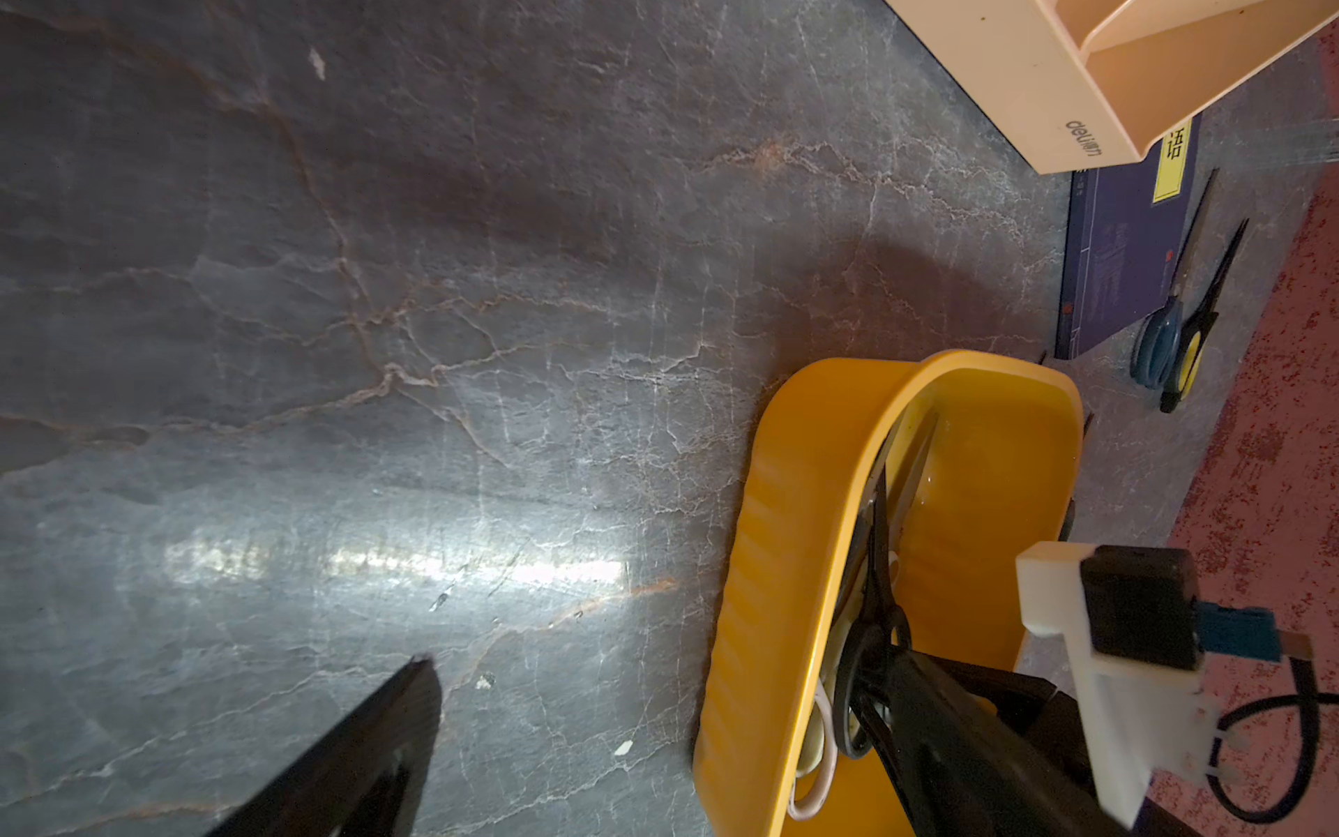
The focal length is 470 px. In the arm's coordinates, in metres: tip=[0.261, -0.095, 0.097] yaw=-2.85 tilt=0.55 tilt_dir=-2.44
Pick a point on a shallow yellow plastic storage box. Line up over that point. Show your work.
Shallow yellow plastic storage box: at (1001, 466)
Going straight down, the gripper lands at: (546, 507)
Gap right in the image ~ 0.228 m
Gap up in the image ~ -0.015 m (as if seen from straight overhead; perspective puts the point's pixel above the landing spot)
Image right, in the arm's axes = (cos(yaw), sin(yaw)) = (cos(-2.85), sin(-2.85)) = (-0.958, -0.287)
Image up, in the arm's axes = (-sin(yaw), cos(yaw)) = (0.287, -0.958)
Move = gap right * image right + gap up * image up = 0.228 * (-0.958, -0.287) + (-0.015) * (0.287, -0.958) = (-0.223, -0.051) m
Goal = tip + move = (0.261, -0.095) + (-0.223, -0.051) = (0.038, -0.146) m
Distance to move = sqrt((-0.223)**2 + (-0.051)**2) = 0.229 m
Lined up before moving (within 0.02 m)? 0.229 >= 0.02, so no
